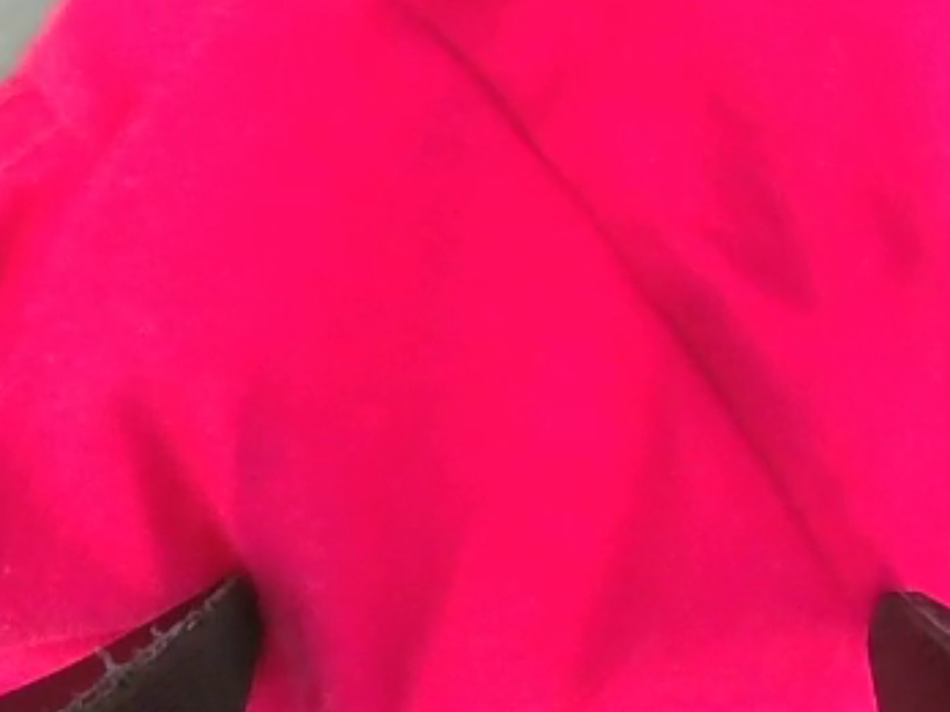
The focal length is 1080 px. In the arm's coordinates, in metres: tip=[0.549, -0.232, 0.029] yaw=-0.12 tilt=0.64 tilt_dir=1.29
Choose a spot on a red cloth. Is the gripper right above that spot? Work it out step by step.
Red cloth: at (599, 252)
Going straight down, the gripper lands at: (570, 597)
Offset right in the picture ≈ 0.005 m
Offset up in the picture ≈ 0.048 m
Picture right, in the arm's axes = (cos(yaw), sin(yaw)) = (cos(-0.12), sin(-0.12)) = (0.993, -0.120)
Picture up, in the arm's axes = (-sin(yaw), cos(yaw)) = (0.120, 0.993)
Move = offset right × picture right + offset up × picture up = 0.005 × (0.993, -0.120) + 0.048 × (0.120, 0.993) = (0.011, 0.047) m
Target = tip + move = (0.549, -0.232) + (0.011, 0.047) = (0.560, -0.185) m
Length of the move = √(0.011² + 0.047²) = 0.048 m
Lined up (within 0.02 m)? 0.048 ≥ 0.02, so no
